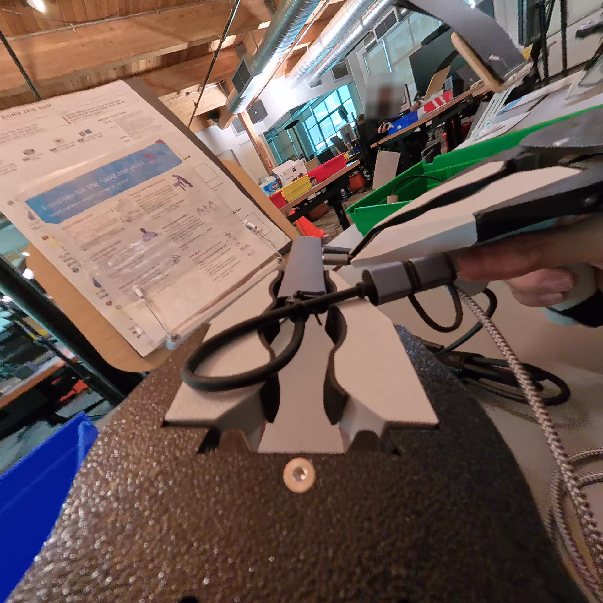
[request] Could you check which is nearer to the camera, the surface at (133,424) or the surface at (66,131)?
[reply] surface at (133,424)
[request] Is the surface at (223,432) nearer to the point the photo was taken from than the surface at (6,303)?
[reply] Yes
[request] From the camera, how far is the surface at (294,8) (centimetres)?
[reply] 337.1
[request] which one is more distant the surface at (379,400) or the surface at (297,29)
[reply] surface at (297,29)
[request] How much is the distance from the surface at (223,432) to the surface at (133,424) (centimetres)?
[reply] 2.3
